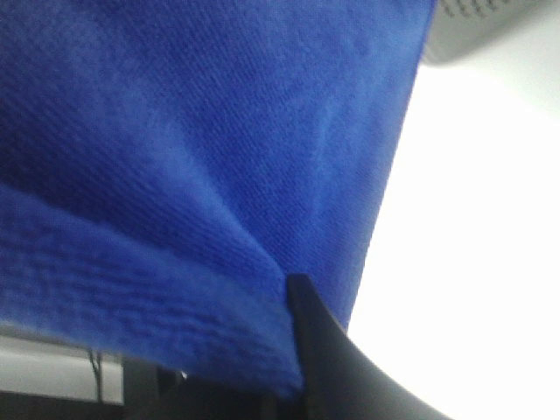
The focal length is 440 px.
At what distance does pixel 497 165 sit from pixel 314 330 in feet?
1.00

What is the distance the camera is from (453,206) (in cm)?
35.3

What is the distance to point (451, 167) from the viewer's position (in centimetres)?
36.6

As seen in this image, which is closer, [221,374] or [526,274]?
[221,374]

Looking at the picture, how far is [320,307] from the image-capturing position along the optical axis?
0.10 m

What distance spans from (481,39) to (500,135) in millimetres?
94

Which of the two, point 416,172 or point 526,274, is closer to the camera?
point 526,274

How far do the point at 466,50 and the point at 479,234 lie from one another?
0.17m

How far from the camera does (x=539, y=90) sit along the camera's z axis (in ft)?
1.12

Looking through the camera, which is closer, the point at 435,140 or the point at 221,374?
the point at 221,374

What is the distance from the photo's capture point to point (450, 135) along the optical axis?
378mm

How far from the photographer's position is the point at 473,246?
0.33m

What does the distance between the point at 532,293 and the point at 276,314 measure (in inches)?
10.50

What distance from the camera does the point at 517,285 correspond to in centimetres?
30.5

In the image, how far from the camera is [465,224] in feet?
1.12

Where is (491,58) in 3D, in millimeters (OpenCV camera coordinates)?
(181, -117, 379)

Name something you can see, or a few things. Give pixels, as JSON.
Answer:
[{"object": "towel", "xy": [175, 150]}]

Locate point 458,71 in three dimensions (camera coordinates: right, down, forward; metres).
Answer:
(0.161, -0.111, 0.396)
